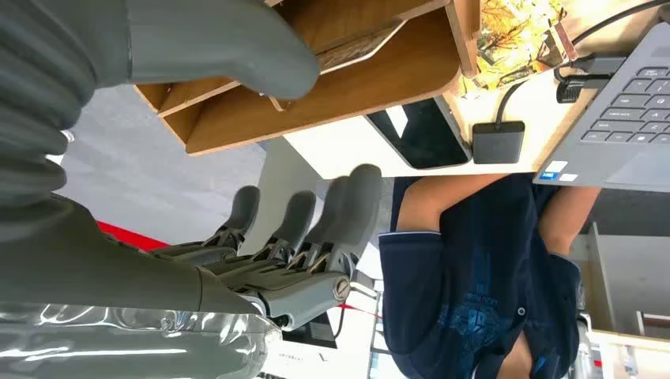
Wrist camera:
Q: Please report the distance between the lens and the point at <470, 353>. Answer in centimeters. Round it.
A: Approximately 50 cm.
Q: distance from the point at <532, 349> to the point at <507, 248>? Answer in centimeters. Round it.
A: Straight line: 16 cm.
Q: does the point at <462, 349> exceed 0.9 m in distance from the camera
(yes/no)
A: no
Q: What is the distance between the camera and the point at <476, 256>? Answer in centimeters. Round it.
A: Roughly 54 cm from the viewpoint.
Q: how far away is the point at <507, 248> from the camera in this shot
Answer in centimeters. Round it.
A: 55 cm, roughly.
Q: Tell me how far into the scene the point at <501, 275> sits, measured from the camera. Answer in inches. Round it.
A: That's 21 in.
